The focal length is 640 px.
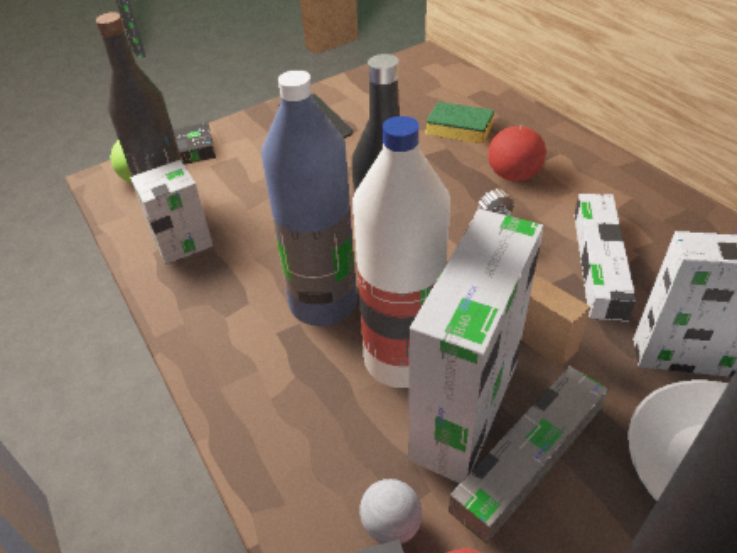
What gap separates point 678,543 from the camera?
28.9 centimetres

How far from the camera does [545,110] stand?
110.9 cm

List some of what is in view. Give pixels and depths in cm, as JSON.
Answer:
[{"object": "bottle", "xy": [135, 105], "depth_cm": 80.7}, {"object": "box", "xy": [172, 211], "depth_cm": 83.2}, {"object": "sponge", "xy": [459, 122], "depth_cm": 104.6}]

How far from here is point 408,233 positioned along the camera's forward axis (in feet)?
1.845

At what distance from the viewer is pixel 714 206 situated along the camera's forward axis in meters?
0.920

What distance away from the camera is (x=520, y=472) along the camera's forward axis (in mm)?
614

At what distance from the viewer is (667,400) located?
2.250 ft

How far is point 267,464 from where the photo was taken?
2.180 feet

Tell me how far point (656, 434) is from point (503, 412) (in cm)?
14.5

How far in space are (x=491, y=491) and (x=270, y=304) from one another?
360 mm

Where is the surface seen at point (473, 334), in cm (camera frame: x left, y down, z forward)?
(-8.0, 4.5, 50.9)

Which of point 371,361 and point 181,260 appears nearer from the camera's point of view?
point 371,361

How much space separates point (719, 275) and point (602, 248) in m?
0.196

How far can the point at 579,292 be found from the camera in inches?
32.22

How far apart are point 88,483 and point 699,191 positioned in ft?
4.664

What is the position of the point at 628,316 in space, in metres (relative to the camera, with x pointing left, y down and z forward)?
(-0.297, 0.045, 0.777)
